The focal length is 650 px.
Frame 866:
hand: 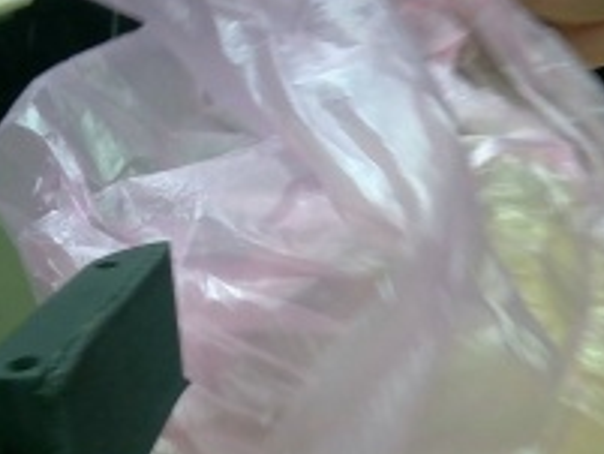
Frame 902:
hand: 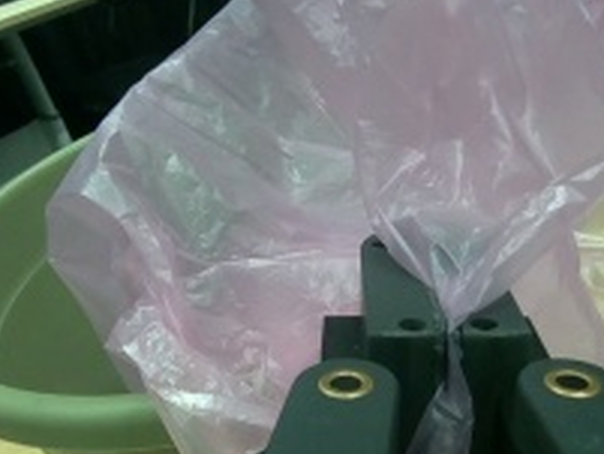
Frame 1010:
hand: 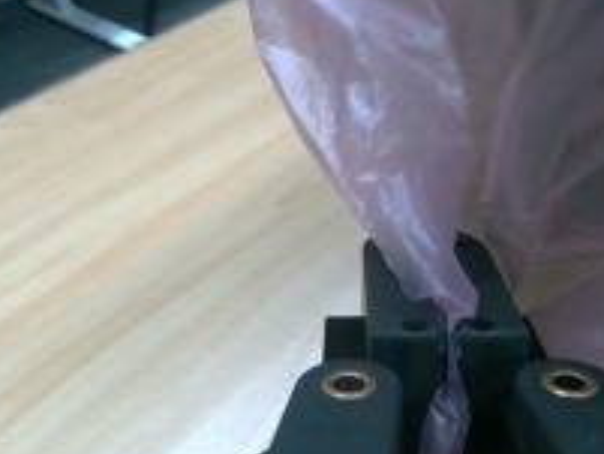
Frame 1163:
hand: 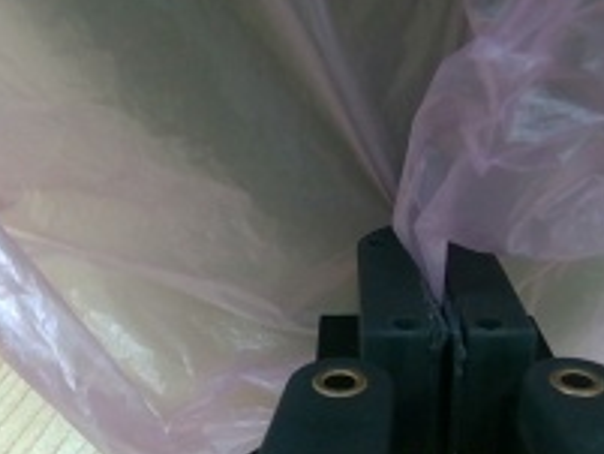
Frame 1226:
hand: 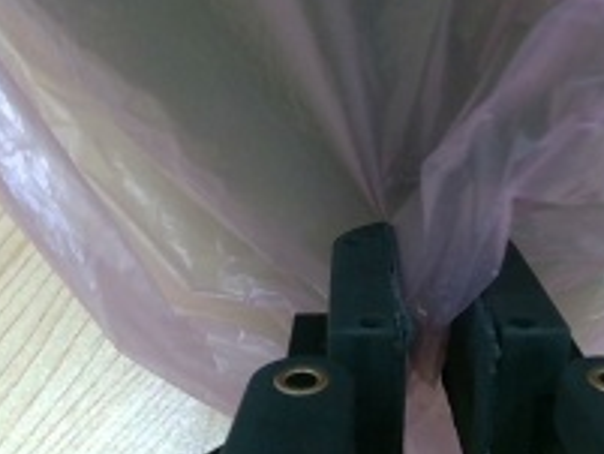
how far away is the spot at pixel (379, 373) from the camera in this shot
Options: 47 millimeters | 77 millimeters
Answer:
77 millimeters
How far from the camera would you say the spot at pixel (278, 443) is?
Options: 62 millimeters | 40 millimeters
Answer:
62 millimeters
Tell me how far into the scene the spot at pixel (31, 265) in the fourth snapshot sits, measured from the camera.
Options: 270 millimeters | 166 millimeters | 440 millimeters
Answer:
166 millimeters
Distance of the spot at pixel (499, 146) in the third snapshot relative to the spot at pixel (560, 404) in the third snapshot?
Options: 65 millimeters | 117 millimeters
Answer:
65 millimeters
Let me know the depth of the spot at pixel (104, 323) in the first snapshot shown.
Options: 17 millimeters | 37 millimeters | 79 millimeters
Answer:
79 millimeters
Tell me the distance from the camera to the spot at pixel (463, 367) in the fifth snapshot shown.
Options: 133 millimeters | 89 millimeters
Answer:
89 millimeters
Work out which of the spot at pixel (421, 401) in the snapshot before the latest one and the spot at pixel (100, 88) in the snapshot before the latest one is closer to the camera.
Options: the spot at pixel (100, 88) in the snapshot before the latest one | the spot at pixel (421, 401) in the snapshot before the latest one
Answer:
the spot at pixel (421, 401) in the snapshot before the latest one
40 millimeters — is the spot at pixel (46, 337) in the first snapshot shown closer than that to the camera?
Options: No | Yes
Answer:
No
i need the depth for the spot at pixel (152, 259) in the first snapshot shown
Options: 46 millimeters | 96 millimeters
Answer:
96 millimeters
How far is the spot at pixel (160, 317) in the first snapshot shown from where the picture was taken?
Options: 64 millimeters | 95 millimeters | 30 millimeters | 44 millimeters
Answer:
95 millimeters
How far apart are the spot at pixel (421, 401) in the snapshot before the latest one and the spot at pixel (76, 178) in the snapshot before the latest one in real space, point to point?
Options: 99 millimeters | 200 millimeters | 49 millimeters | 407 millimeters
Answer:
99 millimeters
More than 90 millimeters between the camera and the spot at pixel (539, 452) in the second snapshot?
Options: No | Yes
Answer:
No
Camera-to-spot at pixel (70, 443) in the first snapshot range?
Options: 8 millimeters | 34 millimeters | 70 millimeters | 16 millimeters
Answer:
70 millimeters
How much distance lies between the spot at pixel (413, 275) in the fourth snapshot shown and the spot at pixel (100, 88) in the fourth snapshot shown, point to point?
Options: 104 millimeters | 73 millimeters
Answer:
73 millimeters
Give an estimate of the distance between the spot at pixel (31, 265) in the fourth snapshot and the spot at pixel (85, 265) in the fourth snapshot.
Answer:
13 millimeters.
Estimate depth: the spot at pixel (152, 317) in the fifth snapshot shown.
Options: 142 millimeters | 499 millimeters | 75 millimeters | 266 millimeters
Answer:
142 millimeters
